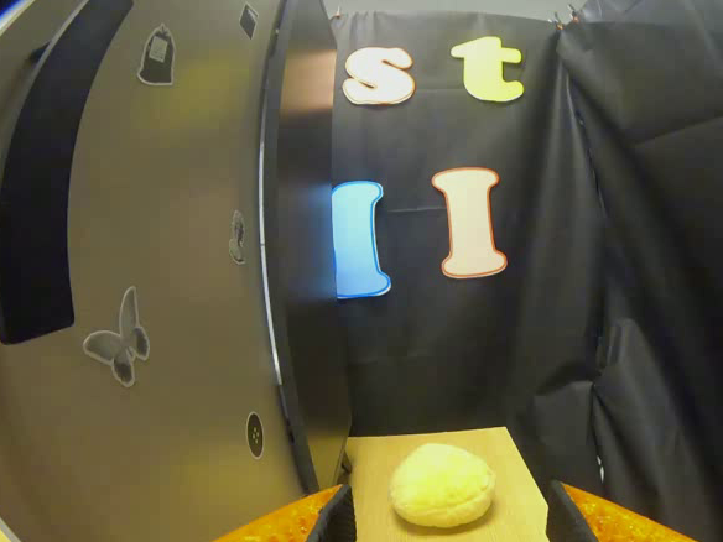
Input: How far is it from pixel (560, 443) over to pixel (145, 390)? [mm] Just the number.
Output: 890
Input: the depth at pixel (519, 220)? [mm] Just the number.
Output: 821
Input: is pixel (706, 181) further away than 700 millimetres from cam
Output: no
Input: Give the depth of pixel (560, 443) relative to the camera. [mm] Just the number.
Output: 740
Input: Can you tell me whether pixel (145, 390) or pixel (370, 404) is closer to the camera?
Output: pixel (145, 390)
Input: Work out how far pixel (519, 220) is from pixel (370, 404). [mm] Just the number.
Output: 565
